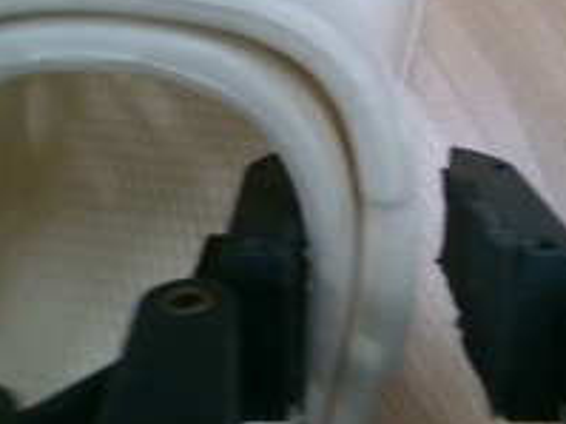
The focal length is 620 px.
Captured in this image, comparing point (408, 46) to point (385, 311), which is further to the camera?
point (408, 46)

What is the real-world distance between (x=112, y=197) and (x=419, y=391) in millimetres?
92

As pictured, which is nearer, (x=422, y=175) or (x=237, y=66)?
(x=237, y=66)

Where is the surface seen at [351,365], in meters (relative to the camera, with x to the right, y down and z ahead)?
(0.010, 0.021, 0.088)

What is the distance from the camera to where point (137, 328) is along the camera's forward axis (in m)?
0.068

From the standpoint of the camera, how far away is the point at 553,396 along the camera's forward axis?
0.251 feet

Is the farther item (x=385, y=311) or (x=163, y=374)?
(x=385, y=311)

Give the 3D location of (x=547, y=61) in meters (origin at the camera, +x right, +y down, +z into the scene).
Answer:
(0.070, -0.040, 0.157)

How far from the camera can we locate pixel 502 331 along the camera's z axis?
0.076 m

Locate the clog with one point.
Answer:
(149, 81)

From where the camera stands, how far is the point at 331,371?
0.088 meters

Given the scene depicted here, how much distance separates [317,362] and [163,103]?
98 millimetres

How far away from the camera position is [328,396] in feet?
0.295

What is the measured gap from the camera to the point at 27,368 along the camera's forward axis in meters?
0.159

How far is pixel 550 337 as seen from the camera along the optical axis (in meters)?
0.075

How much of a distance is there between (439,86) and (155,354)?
4.69 inches

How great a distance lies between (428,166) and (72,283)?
96 millimetres

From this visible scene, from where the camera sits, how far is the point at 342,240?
8.2 cm
